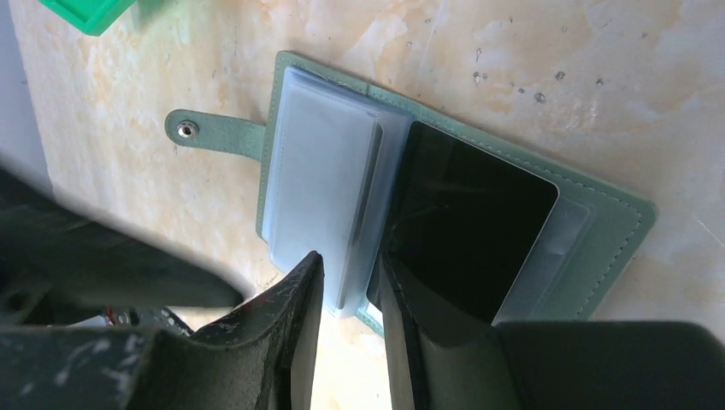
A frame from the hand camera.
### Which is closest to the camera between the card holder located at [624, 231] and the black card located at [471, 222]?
card holder

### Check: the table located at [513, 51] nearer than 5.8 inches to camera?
Yep

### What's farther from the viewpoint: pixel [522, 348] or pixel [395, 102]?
pixel [395, 102]

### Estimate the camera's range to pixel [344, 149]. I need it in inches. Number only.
5.6

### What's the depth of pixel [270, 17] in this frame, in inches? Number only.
7.0

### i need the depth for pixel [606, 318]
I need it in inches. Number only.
4.3

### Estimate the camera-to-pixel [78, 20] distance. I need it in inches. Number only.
9.6

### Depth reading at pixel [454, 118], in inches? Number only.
5.0

